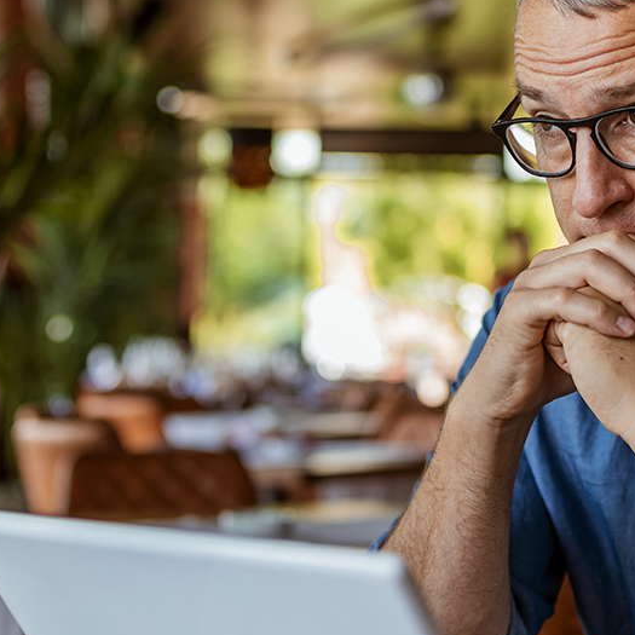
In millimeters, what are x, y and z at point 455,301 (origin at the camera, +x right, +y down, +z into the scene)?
(1690, -194, 17016)

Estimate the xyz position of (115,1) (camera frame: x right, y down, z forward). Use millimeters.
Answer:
(-1518, -2382, 10592)

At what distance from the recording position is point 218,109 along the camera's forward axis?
15429 mm

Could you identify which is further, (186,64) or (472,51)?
(472,51)

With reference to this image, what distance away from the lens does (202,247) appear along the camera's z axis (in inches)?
670

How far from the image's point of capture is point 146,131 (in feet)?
22.9

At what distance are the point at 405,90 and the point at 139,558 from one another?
44.8 ft

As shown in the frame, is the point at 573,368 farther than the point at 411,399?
No

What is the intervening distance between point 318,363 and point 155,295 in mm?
5887

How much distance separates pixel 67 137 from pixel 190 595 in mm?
3393

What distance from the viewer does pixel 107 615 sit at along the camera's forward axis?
30.8 inches

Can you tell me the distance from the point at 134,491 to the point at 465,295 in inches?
551

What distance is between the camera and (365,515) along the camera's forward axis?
112 inches

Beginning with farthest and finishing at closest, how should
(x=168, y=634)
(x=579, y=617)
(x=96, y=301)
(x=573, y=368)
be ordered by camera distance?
(x=96, y=301), (x=579, y=617), (x=573, y=368), (x=168, y=634)

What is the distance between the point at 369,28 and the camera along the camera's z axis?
11.4 metres

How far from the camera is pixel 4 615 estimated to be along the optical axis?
104 inches

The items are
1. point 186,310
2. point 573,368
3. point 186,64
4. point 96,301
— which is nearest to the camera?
point 573,368

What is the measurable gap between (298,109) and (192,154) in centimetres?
184

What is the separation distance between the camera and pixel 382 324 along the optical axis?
16.5m

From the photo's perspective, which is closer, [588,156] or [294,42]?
[588,156]

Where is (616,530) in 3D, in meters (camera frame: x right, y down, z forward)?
(0.29, 0.20, 1.33)

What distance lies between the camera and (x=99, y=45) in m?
5.05

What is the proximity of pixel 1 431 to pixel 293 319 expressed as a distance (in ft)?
31.8
